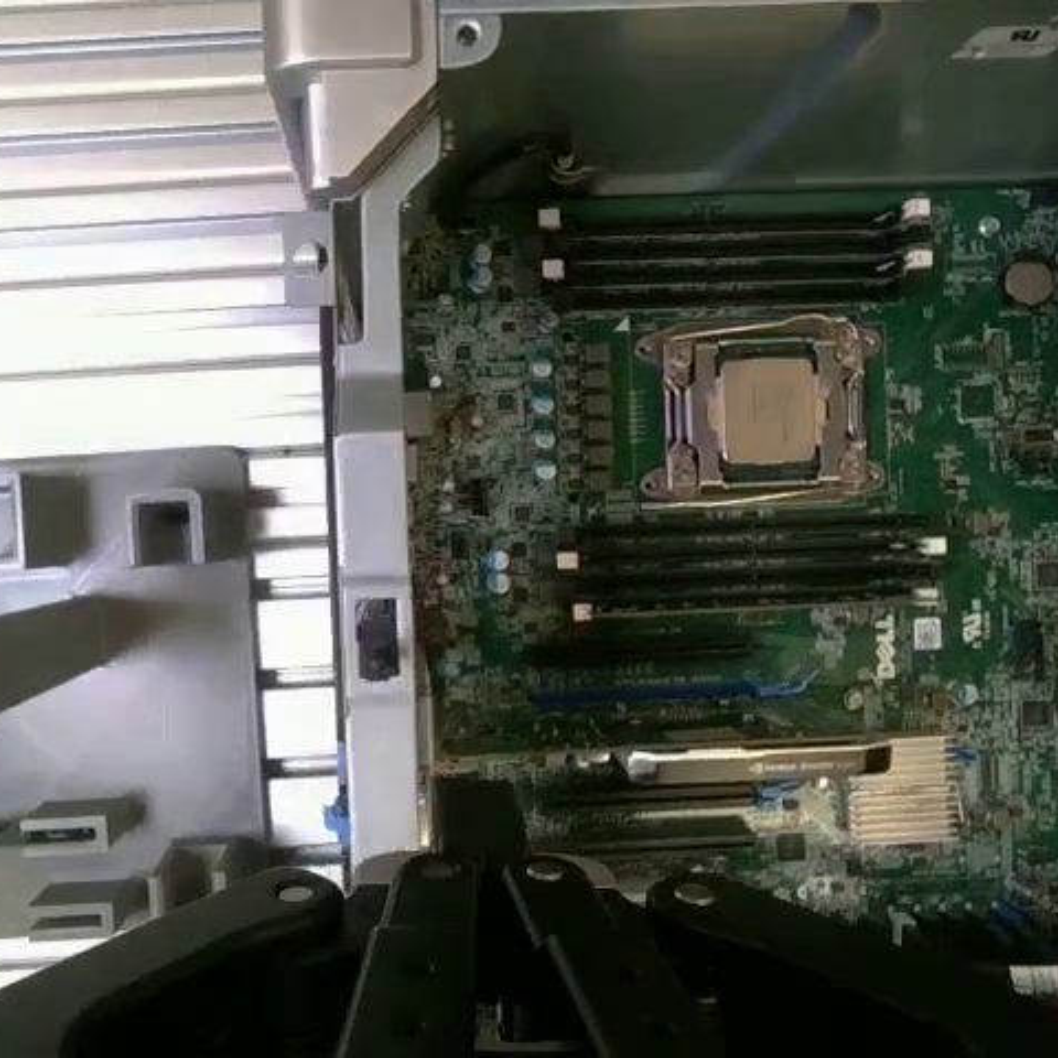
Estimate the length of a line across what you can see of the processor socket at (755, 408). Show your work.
Actual span ≈ 8.3 cm
Edge pixels: (660, 411), (862, 405)
Span in the image = sqrt((862 - 660)^2 + (411 - 405)^2) = 202 px
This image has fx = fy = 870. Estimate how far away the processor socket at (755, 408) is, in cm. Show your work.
Distance from the camera = focal length * actual span / span in the image = 870 * 8.3 / 202 = 35.7 cm
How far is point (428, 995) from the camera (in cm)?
7.9
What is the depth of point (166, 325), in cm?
37.7
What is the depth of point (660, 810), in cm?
36.0
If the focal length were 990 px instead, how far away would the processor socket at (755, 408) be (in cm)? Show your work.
Distance from the camera = focal length * actual span / span in the image = 990 * 8.3 / 202 = 40.7 cm
